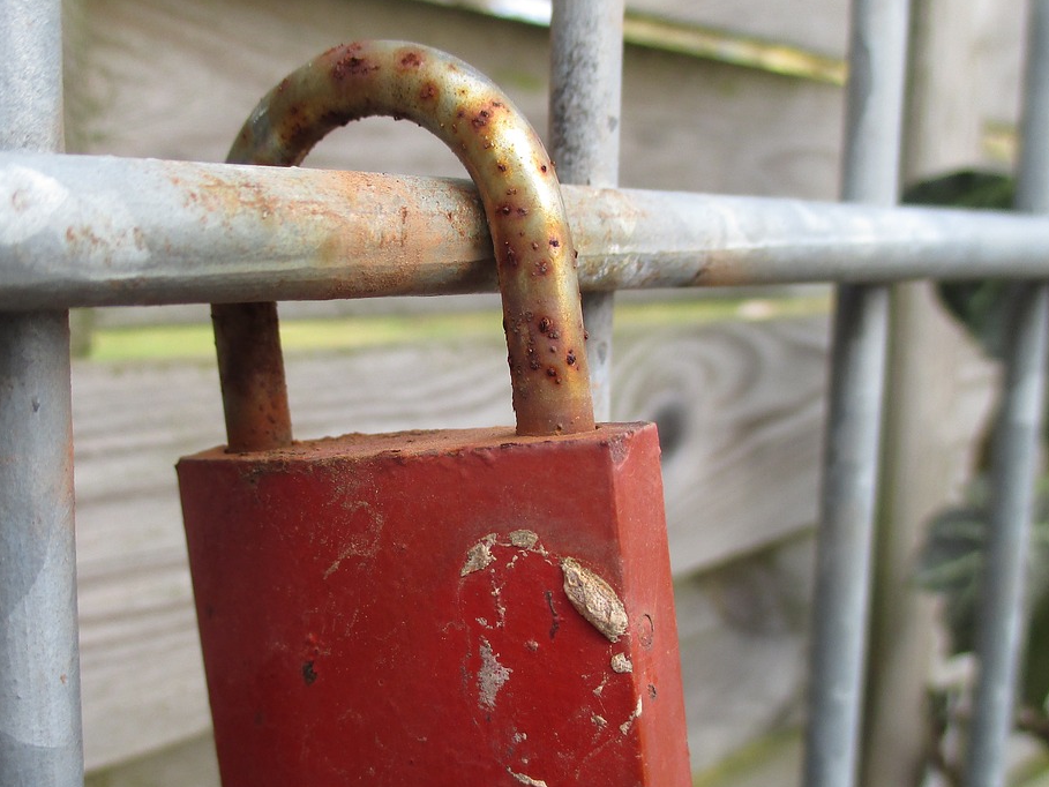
Q1. How far away from the viewer does the point at (435, 194) sit? No need to be exact.
A1. It's roughly 4 in from the lens.

Q2. I want to know how far the red padlock located at (444, 556) is from the camera. No need to be exact.
A2. 4 in, roughly.

Q3. Tell me the distance from the viewpoint to the padlock shackle located at (504, 205). No need to be exact.
A3. The camera is 4 in from the padlock shackle located at (504, 205).

Q4. What's the distance from my viewpoint to the point at (341, 754)? No need to be exact.
A4. Around 5 in.

Q5. Does the point at (230, 252) lie beyond 9 in of the camera? (Y/N)
A5. N

